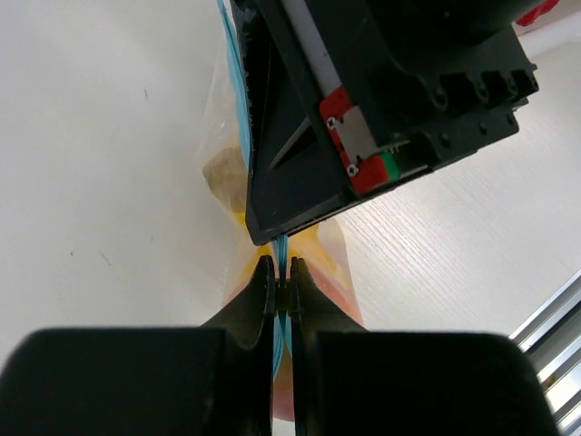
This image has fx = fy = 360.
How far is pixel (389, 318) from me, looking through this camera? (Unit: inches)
Depth: 12.8 in.
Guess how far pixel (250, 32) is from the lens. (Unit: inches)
It's roughly 4.0 in from the lens.
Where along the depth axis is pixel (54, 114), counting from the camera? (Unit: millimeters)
It's about 315 mm away.
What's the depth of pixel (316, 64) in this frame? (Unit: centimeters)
7.1 cm.
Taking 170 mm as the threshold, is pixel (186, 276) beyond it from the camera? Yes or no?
Yes.
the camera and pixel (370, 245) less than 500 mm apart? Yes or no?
Yes.
